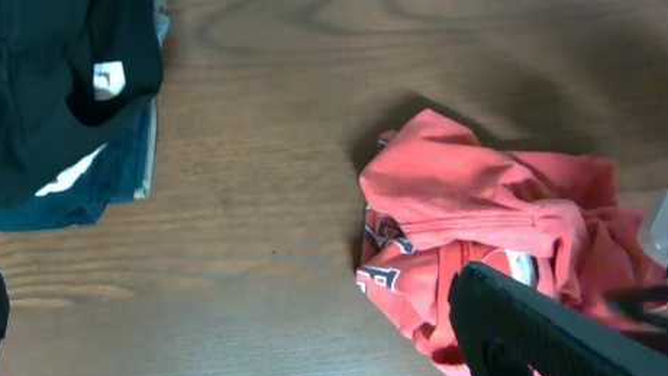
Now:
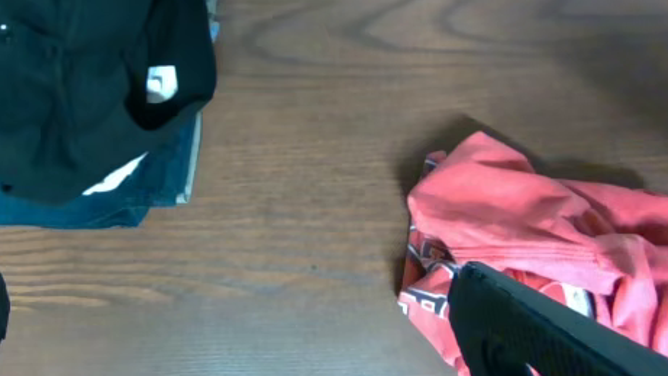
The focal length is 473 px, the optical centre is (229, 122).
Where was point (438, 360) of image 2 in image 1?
[397, 335]
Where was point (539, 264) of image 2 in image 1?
[483, 233]
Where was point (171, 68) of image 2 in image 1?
[118, 64]
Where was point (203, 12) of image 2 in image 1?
[149, 6]
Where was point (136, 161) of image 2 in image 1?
[89, 159]
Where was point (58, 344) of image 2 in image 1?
[25, 347]
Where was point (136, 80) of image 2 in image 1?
[81, 78]
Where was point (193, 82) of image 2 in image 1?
[140, 76]
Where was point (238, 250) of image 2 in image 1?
[199, 241]
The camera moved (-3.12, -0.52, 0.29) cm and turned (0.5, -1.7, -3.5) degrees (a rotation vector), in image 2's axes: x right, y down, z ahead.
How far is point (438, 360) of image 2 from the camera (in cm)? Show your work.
Match in image 1: (397, 335)
Lens distortion: small
Corrected for the turn = (397, 335) rotated by (-0.5, 1.7, 3.5) degrees = (400, 353)
Parallax in x = 400 - 438 = -38 px
Pixels from centre = 400 - 229 = 171 px
Depth = (focal length · move right - pixels from centre · move ahead) / parallax = (473 · (-3.12) - 171 · 0.29) / (-38) = (-1475.76 - 49.59) / (-38) = -1525.35 / (-38) = 40.1 cm
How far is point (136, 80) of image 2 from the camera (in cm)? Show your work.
Match in image 1: (81, 78)
Lens distortion: small
Corrected for the turn = (81, 78) rotated by (-0.5, 1.7, 3.5) degrees = (99, 74)
Parallax in x = 99 - 136 = -37 px
Pixels from centre = 99 - 229 = -130 px
Depth = (focal length · move right - pixels from centre · move ahead) / parallax = (473 · (-3.12) - (-130) · 0.29) / (-37) = (-1475.76 - (-37.7)) / (-37) = -1438.06 / (-37) = 38.9 cm
